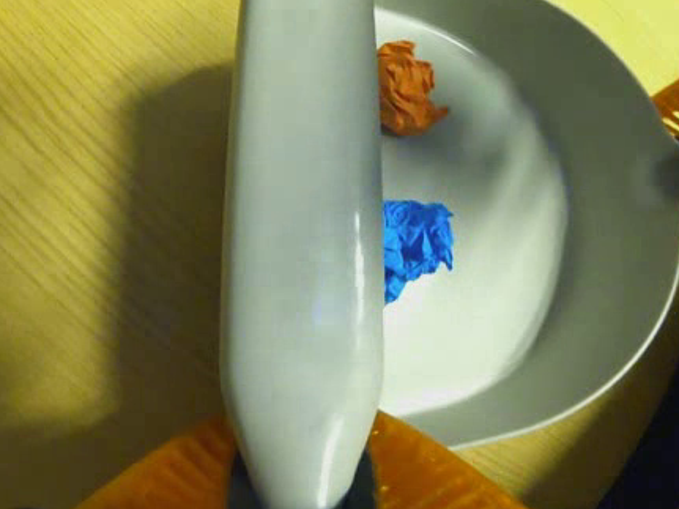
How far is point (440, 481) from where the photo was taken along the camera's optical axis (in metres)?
0.10

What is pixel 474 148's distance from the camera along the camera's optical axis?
20.9 centimetres

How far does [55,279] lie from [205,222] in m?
0.06

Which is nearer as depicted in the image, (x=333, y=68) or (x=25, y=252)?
(x=333, y=68)

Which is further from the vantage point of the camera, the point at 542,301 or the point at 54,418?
the point at 542,301

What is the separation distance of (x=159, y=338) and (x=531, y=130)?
0.19m

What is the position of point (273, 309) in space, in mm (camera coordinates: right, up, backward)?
(-13, -13, -100)

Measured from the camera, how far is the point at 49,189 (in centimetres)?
15.7

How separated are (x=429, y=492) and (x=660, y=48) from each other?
430 mm

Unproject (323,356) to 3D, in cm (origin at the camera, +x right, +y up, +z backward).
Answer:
(-0.3, -2.3, -9.9)

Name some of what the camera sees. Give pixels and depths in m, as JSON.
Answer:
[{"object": "broom", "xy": [303, 204], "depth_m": 0.103}, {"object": "dustpan", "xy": [550, 221], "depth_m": 0.220}, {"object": "blue wad", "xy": [415, 243], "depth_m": 0.180}, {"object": "orange wad", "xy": [407, 85], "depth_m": 0.186}]

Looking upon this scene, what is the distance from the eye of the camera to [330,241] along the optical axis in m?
0.10

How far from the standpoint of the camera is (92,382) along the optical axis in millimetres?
159

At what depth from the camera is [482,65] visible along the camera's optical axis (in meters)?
0.21

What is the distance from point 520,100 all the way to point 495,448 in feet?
0.61

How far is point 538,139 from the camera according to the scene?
22.0 cm

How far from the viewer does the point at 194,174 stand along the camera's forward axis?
178 mm

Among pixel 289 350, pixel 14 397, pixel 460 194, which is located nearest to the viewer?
pixel 289 350
